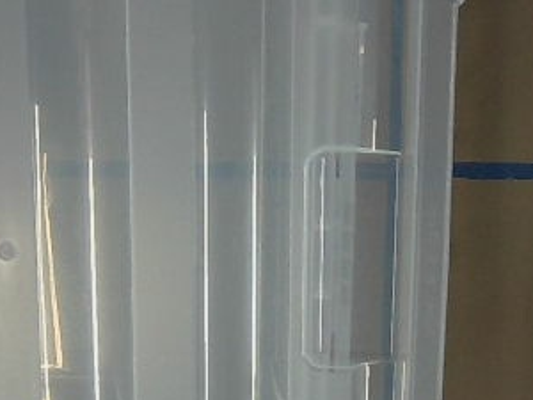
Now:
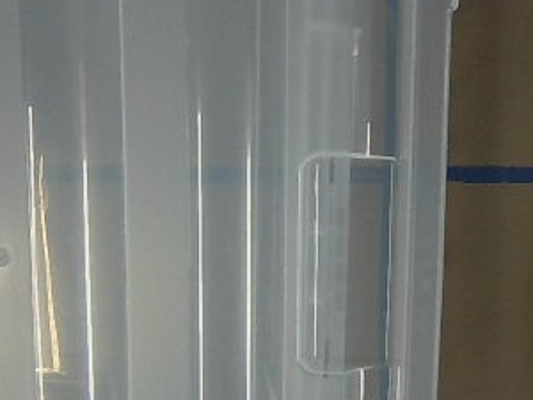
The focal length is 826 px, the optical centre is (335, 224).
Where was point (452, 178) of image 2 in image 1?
[457, 174]
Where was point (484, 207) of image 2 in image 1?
[488, 203]
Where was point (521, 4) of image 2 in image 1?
[526, 1]
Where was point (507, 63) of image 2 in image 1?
[512, 59]
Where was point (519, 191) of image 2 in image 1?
[524, 187]
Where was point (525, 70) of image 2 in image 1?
[529, 66]
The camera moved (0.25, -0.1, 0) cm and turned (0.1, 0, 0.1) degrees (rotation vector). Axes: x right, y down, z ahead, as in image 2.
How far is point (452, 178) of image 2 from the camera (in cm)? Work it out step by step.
Match in image 1: (457, 174)
Lens distortion: small
With the camera's turn undone = (457, 174) rotated by (-0.1, 0, -0.1) degrees = (457, 175)
Parallax in x = 457 − 452 = 5 px, too small to triangulate
Depth ≈ 48.7 cm
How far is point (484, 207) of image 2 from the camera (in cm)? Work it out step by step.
Match in image 1: (488, 203)
Lens distortion: small
With the camera's turn undone = (488, 203) rotated by (-0.1, 0, -0.1) degrees = (488, 204)
Parallax in x = 488 − 484 = 4 px, too small to triangulate
Depth ≈ 48.9 cm
